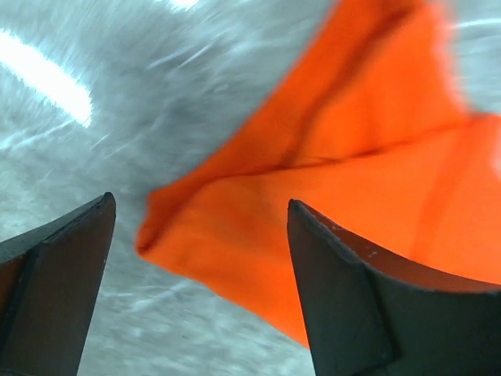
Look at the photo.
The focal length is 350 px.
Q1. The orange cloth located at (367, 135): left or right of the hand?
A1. right

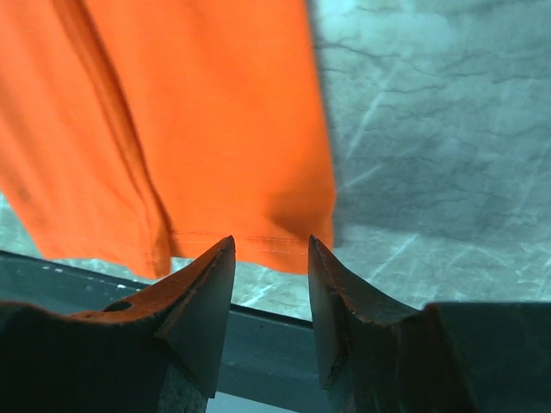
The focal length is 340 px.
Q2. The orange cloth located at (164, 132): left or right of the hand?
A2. left

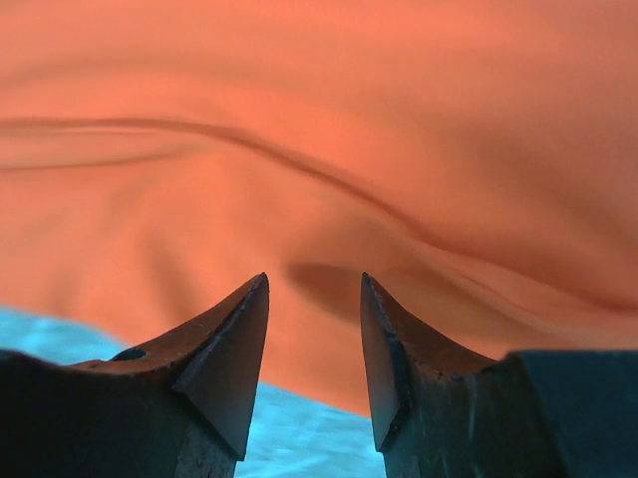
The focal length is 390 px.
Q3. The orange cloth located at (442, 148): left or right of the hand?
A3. right

